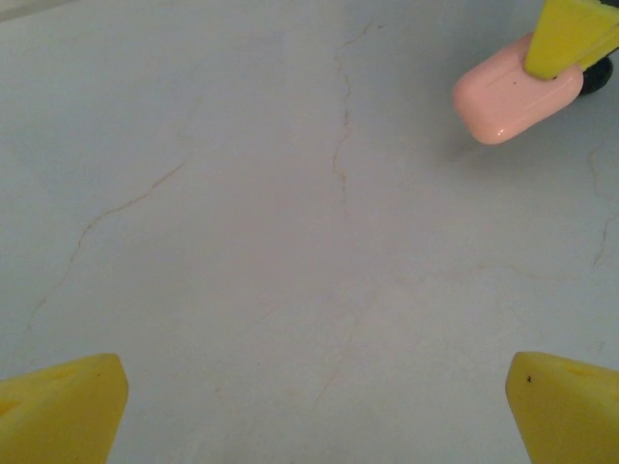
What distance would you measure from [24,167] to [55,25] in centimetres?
19.2

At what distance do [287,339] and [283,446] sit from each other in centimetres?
4.6

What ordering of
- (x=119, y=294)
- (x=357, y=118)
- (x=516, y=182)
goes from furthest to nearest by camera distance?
(x=357, y=118) > (x=516, y=182) > (x=119, y=294)

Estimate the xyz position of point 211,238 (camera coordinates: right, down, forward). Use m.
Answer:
(-0.057, 0.004, 0.220)

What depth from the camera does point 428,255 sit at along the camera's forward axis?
211mm

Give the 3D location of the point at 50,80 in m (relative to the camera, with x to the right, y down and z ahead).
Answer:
(-0.214, -0.124, 0.310)

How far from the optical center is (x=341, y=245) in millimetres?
216

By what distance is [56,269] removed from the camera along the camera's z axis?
0.21 m

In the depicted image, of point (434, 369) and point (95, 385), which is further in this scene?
point (434, 369)

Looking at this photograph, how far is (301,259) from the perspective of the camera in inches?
8.30

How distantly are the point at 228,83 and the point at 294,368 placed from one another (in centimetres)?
22.8

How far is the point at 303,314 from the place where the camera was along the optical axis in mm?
193

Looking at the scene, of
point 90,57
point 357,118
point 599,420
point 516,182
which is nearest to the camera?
point 599,420

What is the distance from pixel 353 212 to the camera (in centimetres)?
22.9

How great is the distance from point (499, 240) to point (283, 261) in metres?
0.12

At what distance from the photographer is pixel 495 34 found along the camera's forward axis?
1.111 ft

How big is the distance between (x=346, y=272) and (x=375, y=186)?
6.5 cm

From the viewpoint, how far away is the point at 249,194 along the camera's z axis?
0.24 meters

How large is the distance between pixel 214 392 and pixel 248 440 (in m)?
0.03

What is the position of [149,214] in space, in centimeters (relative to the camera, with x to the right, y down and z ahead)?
(-9.8, -1.1, 23.1)

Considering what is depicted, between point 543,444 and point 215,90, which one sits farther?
point 215,90

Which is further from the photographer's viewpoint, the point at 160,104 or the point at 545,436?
the point at 160,104

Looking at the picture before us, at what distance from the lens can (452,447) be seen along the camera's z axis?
0.16 meters
